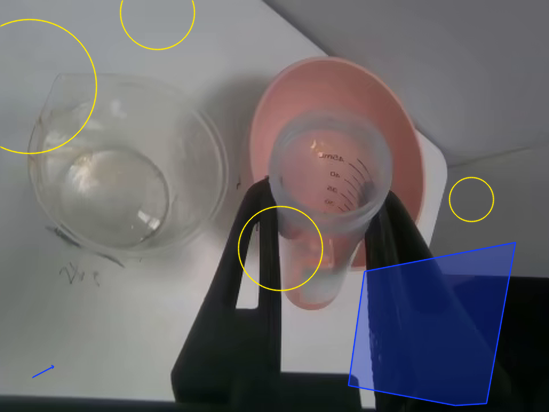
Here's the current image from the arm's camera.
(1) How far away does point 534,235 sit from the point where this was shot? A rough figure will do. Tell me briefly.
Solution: Estimated at 506mm.
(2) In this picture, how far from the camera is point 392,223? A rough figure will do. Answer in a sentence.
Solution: It's roughly 100mm from the lens.
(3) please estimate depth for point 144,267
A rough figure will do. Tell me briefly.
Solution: Looks like 255mm.
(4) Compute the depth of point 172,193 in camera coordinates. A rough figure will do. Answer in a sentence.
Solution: I'd estimate 268mm.
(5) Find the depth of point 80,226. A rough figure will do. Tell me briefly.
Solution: Looks like 237mm.
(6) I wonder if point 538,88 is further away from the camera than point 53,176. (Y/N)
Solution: Y
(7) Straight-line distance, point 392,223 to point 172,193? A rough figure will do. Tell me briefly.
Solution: Around 198mm, point to point.
